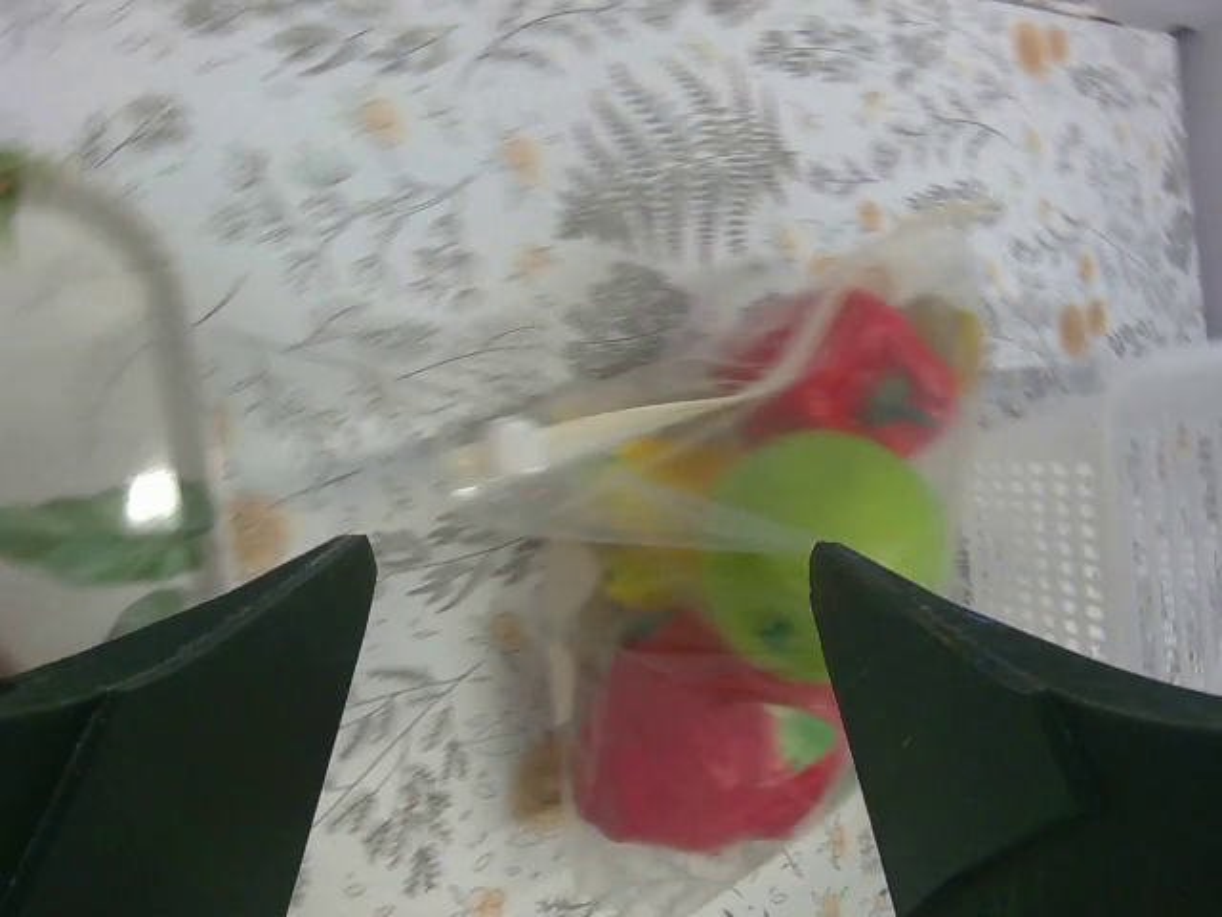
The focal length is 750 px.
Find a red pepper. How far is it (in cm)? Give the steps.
Pixel: (707, 753)
Opposite edges: (595, 696), (809, 809)
Apparent size = sqrt((809 - 595)**2 + (809 - 696)**2) = 242 px
Actual size ~ 8.5 cm
Depth = focal length * actual size / apparent size = 750 * 8.5 / 242 = 26.3 cm
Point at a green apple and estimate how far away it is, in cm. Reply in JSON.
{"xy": [829, 486], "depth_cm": 22.0}
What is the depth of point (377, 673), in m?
0.28
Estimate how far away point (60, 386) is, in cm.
22.3
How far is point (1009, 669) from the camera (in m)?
0.08
